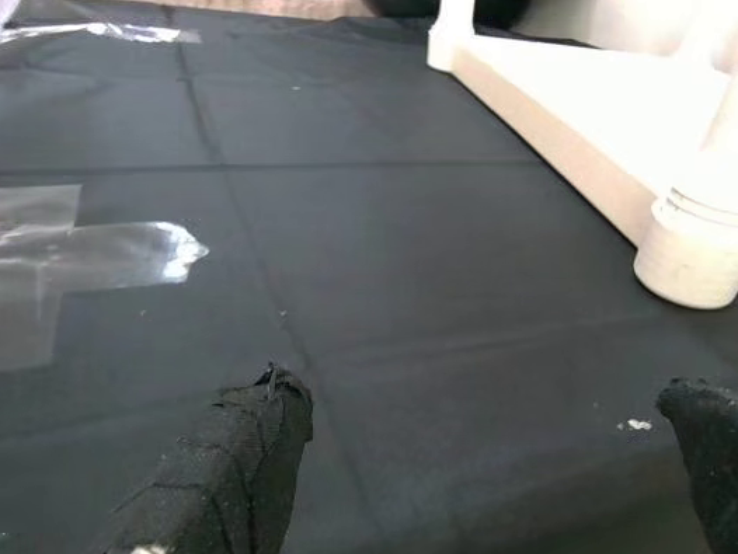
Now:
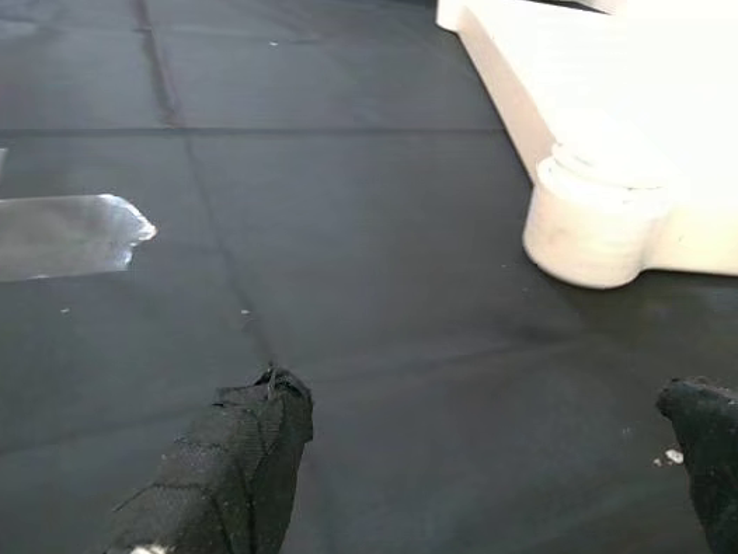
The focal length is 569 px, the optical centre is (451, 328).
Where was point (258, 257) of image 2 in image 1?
[293, 270]
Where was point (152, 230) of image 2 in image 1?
[205, 249]
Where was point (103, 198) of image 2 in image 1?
[162, 225]
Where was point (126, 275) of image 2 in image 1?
[186, 285]
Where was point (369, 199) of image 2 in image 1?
[385, 222]
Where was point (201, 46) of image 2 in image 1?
[234, 92]
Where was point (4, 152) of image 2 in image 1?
[79, 188]
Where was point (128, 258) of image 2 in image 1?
[187, 272]
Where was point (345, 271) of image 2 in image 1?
[366, 281]
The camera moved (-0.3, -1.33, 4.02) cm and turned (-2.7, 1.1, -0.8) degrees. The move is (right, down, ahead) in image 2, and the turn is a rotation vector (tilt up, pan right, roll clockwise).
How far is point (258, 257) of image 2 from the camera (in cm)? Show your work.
Match in image 1: (293, 270)
Lens distortion: small
Without the rotation = (293, 270) rotated by (2.7, -1.1, 0.8) degrees = (281, 240)
Disparity in x = 281 - 258 = 23 px
Pixels from centre = 281 - 451 = -170 px
Depth = (focal length * move right - pixels from centre * move ahead) / disparity = (569 * (-0.3) - (-170) * 4.02) / 23 = (-170.7 - (-683.4)) / 23 = 512.7 / 23 = 22.3 cm
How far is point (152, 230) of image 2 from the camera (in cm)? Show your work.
Match in image 1: (205, 249)
Lens distortion: small
Without the rotation = (205, 249) rotated by (2.7, -1.1, 0.8) degrees = (191, 217)
Disparity in x = 191 - 152 = 39 px
Pixels from centre = 191 - 451 = -260 px
Depth = (focal length * move right - pixels from centre * move ahead) / disparity = (569 * (-0.3) - (-260) * 4.02) / 39 = (-170.7 - (-1045.2)) / 39 = 874.5 / 39 = 22.4 cm
